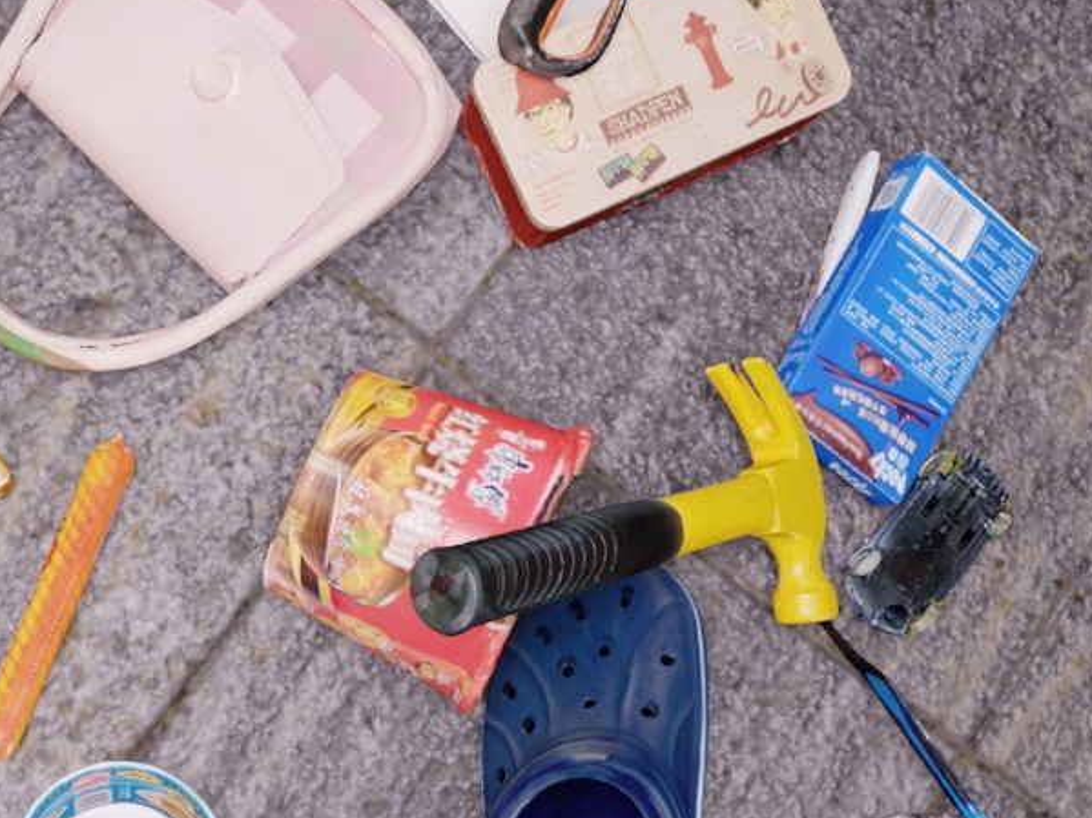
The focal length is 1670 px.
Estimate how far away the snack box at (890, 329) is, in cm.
83.1
